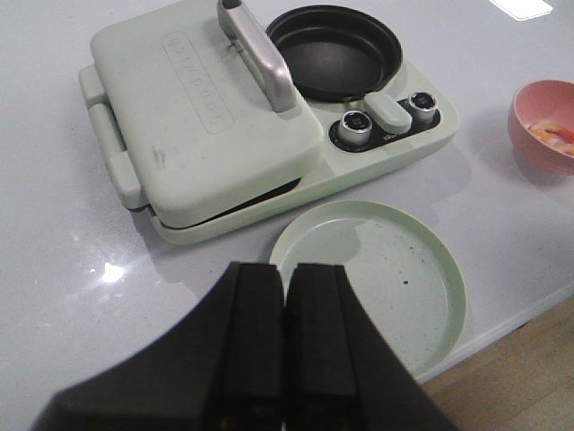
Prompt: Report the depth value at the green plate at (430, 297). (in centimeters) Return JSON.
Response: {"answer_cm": 42.4}

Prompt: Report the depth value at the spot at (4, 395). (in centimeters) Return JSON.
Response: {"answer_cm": 35.5}

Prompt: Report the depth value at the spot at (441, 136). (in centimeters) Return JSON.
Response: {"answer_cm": 47.8}

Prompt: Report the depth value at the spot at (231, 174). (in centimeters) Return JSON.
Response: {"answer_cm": 37.3}

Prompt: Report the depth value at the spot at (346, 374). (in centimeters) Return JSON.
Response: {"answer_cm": 7.6}

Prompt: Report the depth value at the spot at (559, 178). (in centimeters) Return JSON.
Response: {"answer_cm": 53.0}

